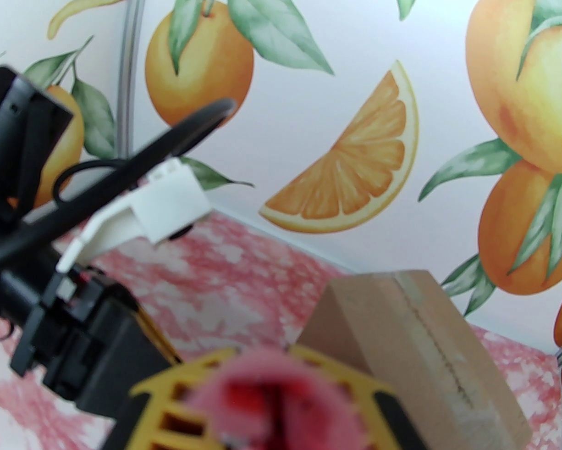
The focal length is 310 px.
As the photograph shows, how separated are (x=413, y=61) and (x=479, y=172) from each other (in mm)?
192

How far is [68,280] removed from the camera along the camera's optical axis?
105mm

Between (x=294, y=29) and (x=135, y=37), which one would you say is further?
(x=135, y=37)

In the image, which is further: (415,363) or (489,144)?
(489,144)

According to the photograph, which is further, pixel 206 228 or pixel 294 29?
pixel 206 228

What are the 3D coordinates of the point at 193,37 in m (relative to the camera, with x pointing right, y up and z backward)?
(-0.163, 0.356, -0.481)

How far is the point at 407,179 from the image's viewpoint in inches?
17.51

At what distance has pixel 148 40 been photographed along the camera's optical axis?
0.521 meters

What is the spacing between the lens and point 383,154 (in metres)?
0.445

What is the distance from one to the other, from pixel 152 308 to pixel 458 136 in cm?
49.9

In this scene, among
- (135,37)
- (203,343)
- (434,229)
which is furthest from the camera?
(135,37)

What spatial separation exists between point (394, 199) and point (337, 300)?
291 millimetres

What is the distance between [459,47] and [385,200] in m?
0.279

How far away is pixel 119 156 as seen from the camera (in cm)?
67.1

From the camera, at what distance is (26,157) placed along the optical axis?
107mm

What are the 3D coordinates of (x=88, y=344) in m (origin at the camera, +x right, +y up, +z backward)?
(-0.084, -0.054, -0.106)

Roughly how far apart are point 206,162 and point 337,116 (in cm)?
28.2

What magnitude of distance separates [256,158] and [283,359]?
49.4cm

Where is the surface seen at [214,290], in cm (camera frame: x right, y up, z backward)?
(-9.6, -9.6, -43.3)

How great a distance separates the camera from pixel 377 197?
1.573 ft

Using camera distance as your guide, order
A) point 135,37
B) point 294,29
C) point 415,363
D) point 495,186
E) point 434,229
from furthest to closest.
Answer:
point 135,37 > point 434,229 > point 294,29 > point 495,186 > point 415,363

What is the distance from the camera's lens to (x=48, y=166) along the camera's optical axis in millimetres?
490

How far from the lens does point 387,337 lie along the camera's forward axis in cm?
20.7
